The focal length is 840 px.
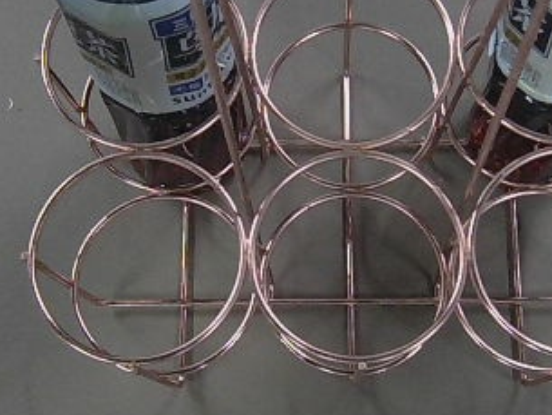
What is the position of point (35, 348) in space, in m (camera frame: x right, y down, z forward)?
(-0.126, 0.074, 0.443)

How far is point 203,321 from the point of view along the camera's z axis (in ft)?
1.453

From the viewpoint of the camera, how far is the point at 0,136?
477mm

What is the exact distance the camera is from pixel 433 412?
1.387ft

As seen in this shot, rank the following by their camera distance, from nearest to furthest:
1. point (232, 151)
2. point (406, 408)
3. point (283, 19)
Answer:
point (232, 151), point (406, 408), point (283, 19)

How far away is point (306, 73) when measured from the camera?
47.9cm

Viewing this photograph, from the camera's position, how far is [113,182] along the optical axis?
0.467m

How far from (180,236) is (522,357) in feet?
0.628

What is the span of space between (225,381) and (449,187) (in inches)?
6.27

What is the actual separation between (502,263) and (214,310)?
0.155 m

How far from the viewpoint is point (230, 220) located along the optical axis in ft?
1.471

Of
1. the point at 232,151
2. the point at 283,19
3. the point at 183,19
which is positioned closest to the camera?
the point at 183,19

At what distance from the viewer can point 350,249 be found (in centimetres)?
44.7

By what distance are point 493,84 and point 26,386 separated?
0.910 feet

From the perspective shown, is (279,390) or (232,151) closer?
(232,151)

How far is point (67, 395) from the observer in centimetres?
43.5

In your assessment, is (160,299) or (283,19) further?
(283,19)

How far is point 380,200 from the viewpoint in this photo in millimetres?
445

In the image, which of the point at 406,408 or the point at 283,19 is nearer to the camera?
the point at 406,408

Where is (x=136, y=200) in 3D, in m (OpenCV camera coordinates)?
(-0.075, -0.004, 0.458)

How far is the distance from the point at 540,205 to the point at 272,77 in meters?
0.162

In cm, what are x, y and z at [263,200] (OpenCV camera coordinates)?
(-0.7, -0.4, 46.1)

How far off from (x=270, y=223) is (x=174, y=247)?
5.3 centimetres
